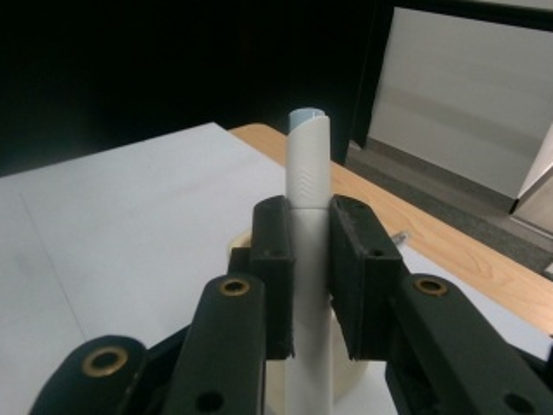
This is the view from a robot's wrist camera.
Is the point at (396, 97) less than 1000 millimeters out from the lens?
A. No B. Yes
A
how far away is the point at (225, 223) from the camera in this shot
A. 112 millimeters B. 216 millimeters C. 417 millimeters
C
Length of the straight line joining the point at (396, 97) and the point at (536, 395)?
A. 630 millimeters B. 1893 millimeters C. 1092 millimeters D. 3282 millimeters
B
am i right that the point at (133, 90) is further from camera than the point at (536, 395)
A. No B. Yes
B
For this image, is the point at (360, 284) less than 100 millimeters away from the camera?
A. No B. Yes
B
